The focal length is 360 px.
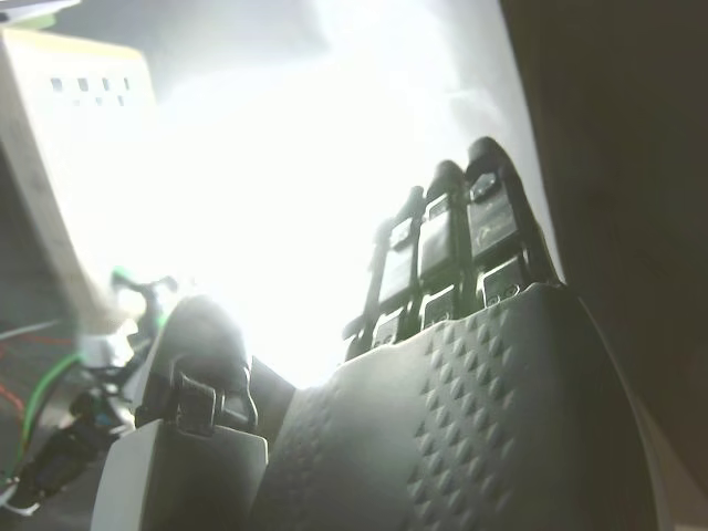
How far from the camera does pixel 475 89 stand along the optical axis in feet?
0.858

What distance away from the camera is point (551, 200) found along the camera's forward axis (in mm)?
298

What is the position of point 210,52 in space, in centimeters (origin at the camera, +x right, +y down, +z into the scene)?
(-16.8, -23.0, 36.1)

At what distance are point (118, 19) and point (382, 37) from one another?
311 millimetres

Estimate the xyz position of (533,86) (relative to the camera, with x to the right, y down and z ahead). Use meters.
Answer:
(0.105, -0.132, 0.246)

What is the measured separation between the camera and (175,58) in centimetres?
38.0

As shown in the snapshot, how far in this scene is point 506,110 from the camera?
0.858 feet

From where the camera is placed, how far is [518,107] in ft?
0.846

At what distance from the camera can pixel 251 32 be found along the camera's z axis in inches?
12.99

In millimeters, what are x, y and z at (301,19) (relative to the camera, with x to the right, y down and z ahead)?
(-64, -218, 300)

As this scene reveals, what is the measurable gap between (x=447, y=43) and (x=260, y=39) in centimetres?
18.2

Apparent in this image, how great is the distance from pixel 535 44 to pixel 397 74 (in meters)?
0.102

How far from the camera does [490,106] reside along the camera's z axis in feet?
0.868

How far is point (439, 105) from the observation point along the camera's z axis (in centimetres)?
28.2

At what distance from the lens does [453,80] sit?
0.870ft
